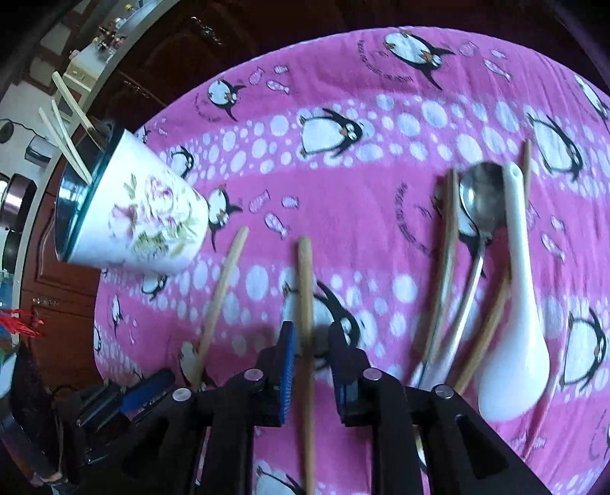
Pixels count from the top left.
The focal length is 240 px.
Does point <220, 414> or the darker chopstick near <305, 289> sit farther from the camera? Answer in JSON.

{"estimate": "darker chopstick near <305, 289>"}

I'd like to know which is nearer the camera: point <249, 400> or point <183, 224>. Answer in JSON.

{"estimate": "point <249, 400>"}

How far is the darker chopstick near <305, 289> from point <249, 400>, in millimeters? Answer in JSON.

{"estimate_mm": 82}

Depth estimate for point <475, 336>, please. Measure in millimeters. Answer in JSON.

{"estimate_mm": 97}

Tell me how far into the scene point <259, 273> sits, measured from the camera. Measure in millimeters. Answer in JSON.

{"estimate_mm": 160}

